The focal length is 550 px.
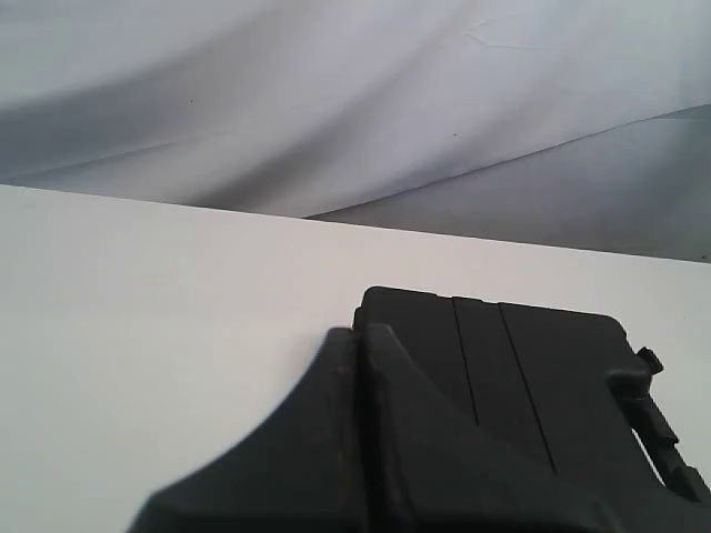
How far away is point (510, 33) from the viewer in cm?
85.5

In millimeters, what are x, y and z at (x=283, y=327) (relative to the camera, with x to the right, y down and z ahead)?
(-62, 76, 485)

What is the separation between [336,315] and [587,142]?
2.050ft

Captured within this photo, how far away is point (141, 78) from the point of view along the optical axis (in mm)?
862

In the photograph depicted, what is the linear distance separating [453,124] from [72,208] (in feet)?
1.90

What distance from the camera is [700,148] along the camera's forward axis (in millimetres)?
920

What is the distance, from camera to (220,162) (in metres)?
0.93

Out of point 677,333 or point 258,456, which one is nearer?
point 258,456

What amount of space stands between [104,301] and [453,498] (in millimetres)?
495

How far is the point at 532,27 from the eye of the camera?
2.795ft

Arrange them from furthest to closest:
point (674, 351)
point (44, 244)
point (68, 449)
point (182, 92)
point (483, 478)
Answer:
point (182, 92), point (44, 244), point (674, 351), point (68, 449), point (483, 478)

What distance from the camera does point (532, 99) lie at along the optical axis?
0.89 meters

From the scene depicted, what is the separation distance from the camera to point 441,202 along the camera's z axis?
0.97 meters

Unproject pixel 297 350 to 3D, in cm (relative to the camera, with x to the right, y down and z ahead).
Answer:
(-4.7, 9.1, 45.7)

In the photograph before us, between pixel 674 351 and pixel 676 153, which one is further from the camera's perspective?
pixel 676 153

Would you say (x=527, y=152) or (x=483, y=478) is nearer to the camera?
(x=483, y=478)

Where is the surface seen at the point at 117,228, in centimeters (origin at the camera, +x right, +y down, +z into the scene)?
(-26.6, -1.5, 62.0)

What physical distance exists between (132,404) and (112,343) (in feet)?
0.25

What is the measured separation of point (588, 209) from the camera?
3.198ft

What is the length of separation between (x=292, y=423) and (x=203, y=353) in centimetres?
38.6

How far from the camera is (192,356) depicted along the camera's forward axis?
0.44 m

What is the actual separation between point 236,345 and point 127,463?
0.433 feet

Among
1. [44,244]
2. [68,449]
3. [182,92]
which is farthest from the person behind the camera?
[182,92]
